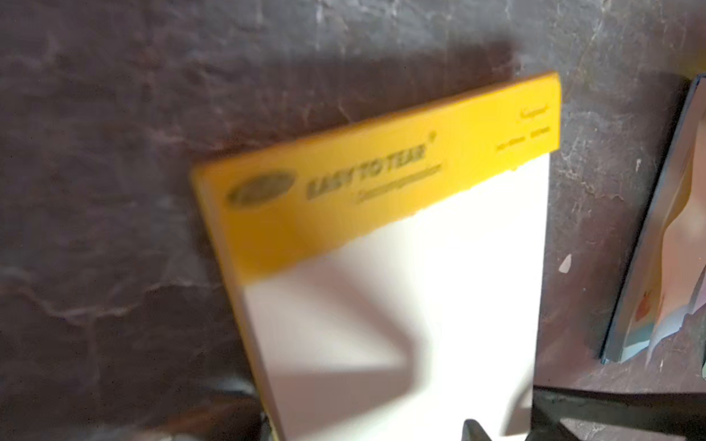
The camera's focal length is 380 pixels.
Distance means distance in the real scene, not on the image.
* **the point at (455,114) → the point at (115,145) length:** 64 mm
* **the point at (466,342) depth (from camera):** 115 mm
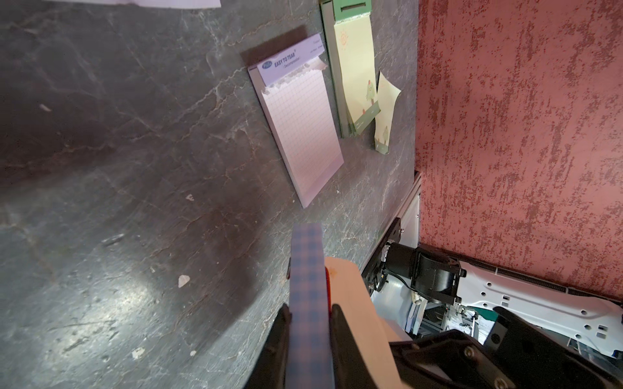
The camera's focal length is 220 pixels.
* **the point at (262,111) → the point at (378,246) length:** 392 mm
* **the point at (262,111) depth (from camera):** 199 mm
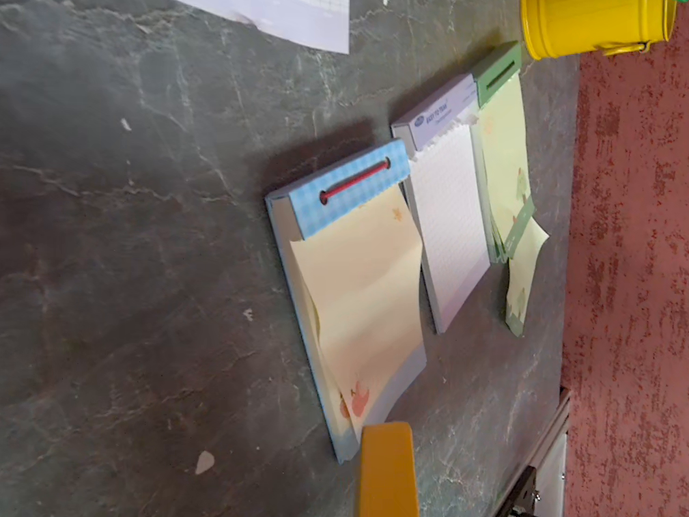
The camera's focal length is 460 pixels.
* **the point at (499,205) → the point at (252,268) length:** 249 mm
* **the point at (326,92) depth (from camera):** 237 mm
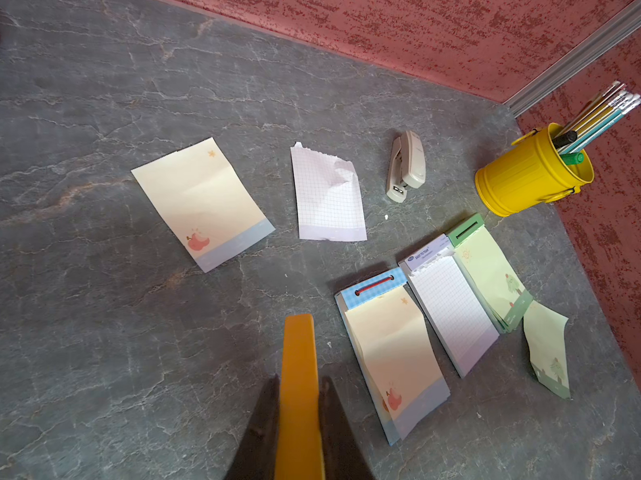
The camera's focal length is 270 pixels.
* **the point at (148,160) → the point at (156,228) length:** 71 mm
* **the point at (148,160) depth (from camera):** 261 mm
